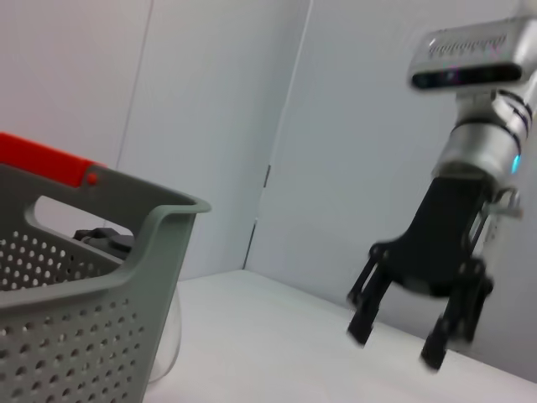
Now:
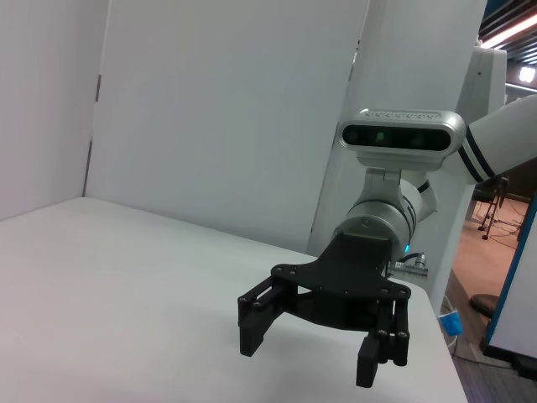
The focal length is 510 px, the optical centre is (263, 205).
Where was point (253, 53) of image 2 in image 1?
[407, 151]
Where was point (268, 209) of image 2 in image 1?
[413, 299]
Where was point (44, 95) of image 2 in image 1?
[225, 181]
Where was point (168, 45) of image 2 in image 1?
[329, 143]
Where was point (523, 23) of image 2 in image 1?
out of view
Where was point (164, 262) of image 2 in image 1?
[309, 335]
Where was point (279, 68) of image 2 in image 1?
[432, 165]
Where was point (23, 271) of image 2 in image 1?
[194, 324]
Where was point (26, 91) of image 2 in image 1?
[212, 176]
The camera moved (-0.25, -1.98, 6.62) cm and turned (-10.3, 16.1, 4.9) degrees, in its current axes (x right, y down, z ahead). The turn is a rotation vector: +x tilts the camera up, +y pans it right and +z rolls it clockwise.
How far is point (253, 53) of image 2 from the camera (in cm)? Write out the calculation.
Match in image 1: (407, 151)
Lens distortion: small
Without the rotation = (407, 151) rotated by (10.3, -16.1, -4.9) degrees = (253, 53)
Disparity in x = 253 − 253 = 0 px, too small to triangulate
Depth ≈ 80.6 cm
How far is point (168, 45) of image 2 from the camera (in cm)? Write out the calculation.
Match in image 1: (329, 143)
Lens distortion: small
Without the rotation = (329, 143) rotated by (10.3, -16.1, -4.9) degrees = (174, 46)
Disparity in x = 174 − 168 = 6 px, too small to triangulate
Depth ≈ 81.6 cm
